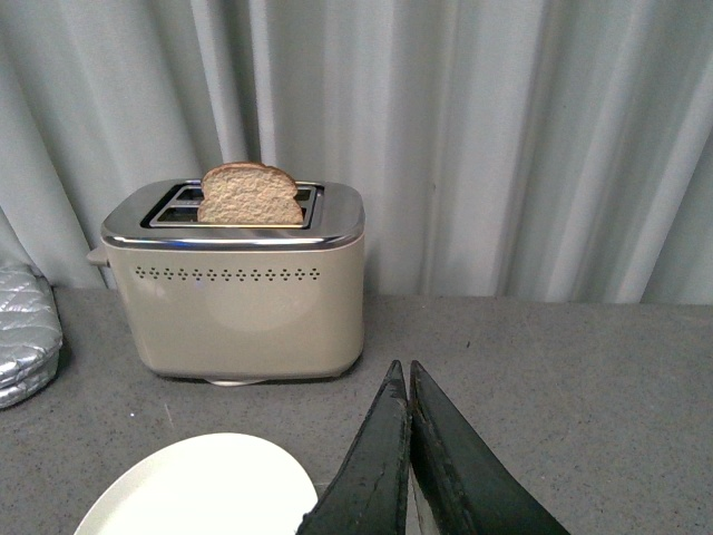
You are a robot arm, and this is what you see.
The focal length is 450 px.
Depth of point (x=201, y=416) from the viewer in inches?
17.7

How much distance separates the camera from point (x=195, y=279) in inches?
15.9

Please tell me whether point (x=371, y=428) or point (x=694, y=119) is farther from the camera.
point (x=694, y=119)

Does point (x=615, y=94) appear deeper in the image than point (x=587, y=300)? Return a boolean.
False

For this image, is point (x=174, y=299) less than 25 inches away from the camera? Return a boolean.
True

